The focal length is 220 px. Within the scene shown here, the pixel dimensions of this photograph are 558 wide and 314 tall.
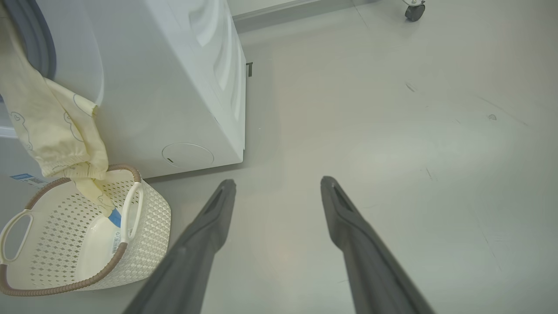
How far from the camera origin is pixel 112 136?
0.404 m

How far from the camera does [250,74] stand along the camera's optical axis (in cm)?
72.9

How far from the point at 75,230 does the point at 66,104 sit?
352 mm

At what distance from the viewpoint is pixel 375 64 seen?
2.147 ft

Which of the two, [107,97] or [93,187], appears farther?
[93,187]

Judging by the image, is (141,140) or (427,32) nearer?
(141,140)

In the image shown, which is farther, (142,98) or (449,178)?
(449,178)

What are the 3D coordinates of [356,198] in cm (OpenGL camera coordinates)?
(16.2, -9.1, -44.9)

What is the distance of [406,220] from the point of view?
0.412m

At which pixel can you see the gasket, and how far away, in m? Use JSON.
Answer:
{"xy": [43, 43], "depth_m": 0.267}

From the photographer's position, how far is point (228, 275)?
41.8 centimetres

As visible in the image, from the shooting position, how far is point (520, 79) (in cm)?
53.2

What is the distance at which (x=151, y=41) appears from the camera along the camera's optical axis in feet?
0.866

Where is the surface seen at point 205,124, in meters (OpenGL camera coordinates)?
(-0.137, 0.056, -0.398)

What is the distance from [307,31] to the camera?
0.808 meters

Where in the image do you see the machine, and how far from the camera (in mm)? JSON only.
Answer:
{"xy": [183, 87], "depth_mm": 327}

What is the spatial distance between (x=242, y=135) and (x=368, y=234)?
0.482 metres

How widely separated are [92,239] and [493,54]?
1.198 metres

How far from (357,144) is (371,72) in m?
0.266

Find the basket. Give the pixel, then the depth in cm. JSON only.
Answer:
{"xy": [148, 227], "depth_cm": 40.2}
